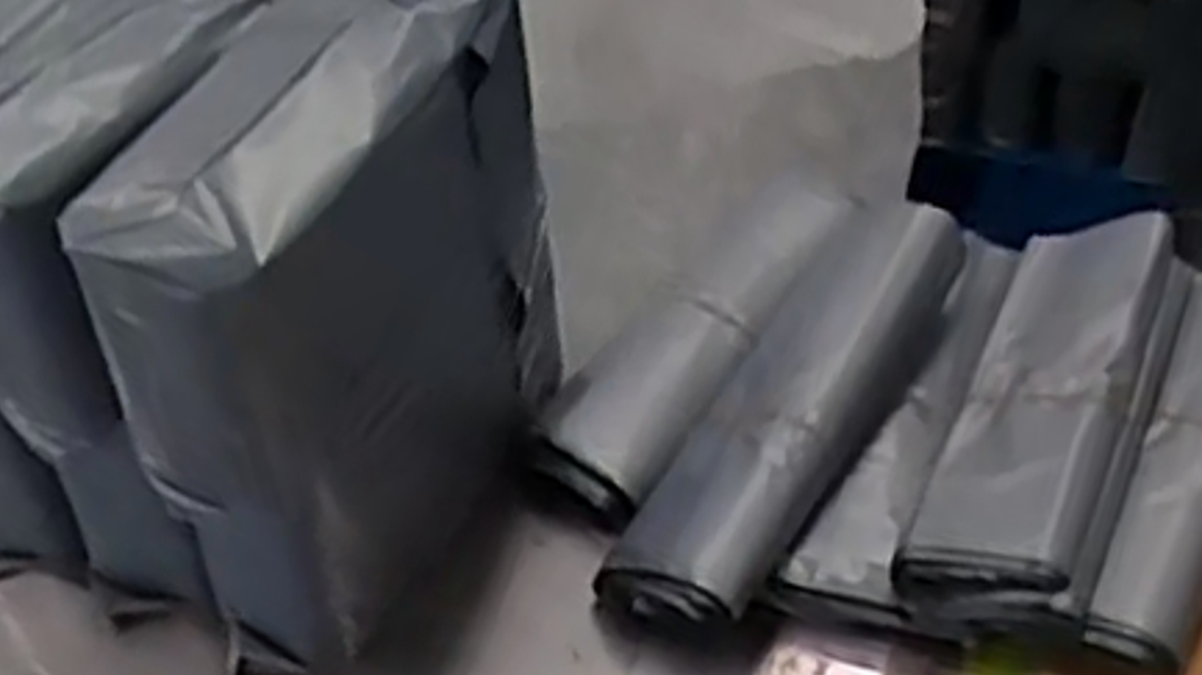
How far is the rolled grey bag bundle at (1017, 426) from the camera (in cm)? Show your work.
Opposite edges: (1104, 223), (980, 587)
Actual size ≈ 15.1 cm
Apparent size = √((1104 - 980)² + (587 - 223)²) = 385 px
Focal length ≈ 1640 px
Distance from the camera = focal length · actual size / apparent size = 1640 · 15.1 / 385 = 64.3 cm
